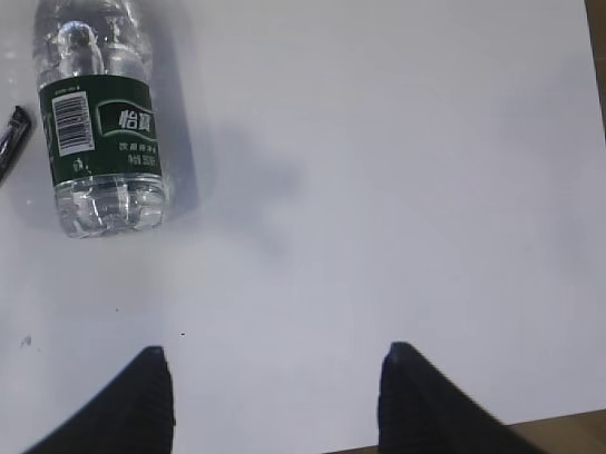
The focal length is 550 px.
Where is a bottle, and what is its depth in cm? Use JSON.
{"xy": [91, 45], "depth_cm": 29.6}
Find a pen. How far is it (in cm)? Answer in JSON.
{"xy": [15, 136], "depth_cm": 34.0}
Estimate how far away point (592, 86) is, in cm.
36.8
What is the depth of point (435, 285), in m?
0.361
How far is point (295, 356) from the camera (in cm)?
35.5
